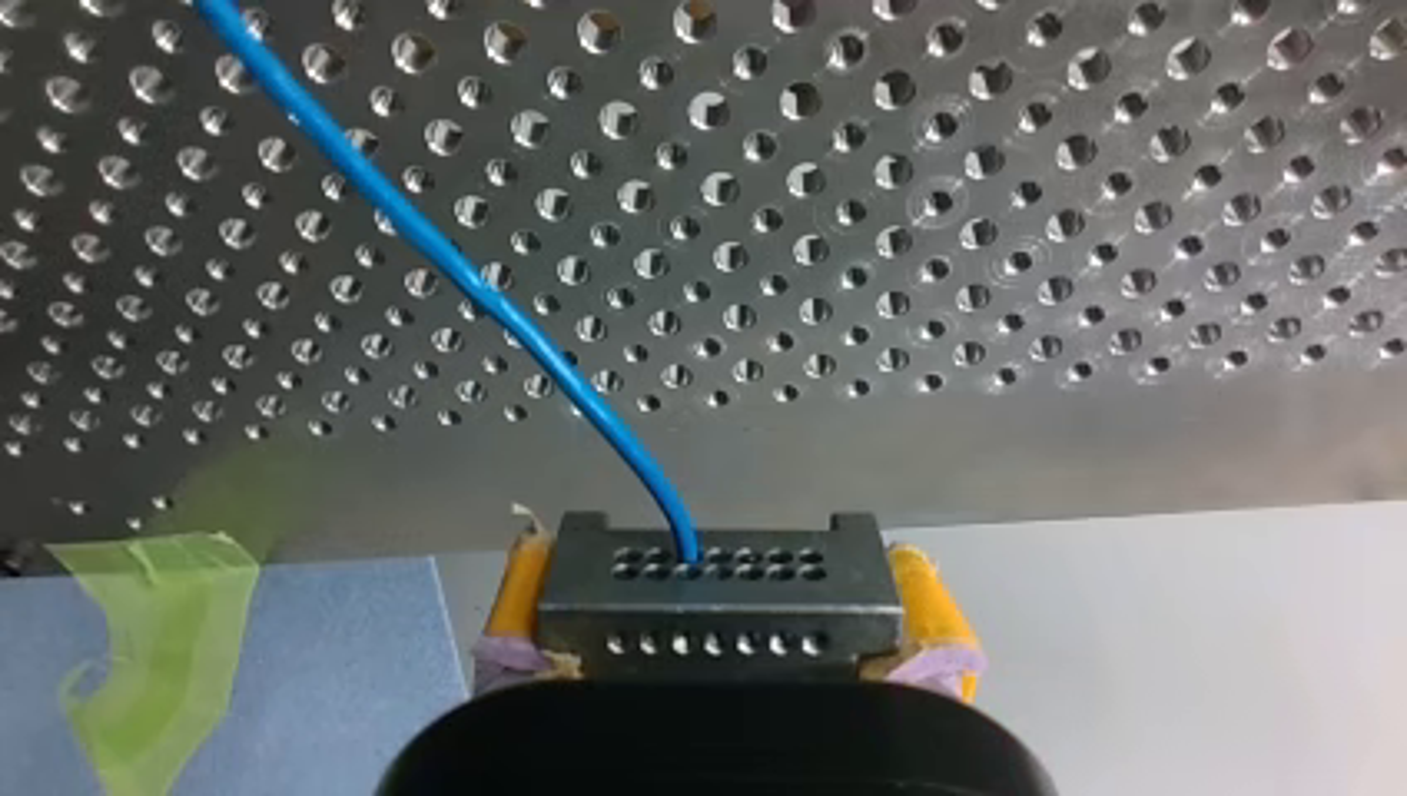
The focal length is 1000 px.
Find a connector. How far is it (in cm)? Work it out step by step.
Pixel: (665, 631)
Edges: (539, 595), (900, 595)
Apparent size = 900 - 539 = 361 px
True size: about 4.1 cm
Distance from the camera = focal length * true size / apparent size = 1000 * 4.1 / 361 = 11.4 cm
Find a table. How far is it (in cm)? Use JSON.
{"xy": [1189, 638], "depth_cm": 59.4}
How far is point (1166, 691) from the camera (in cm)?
62.0
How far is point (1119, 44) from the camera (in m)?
0.207
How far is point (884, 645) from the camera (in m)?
0.115
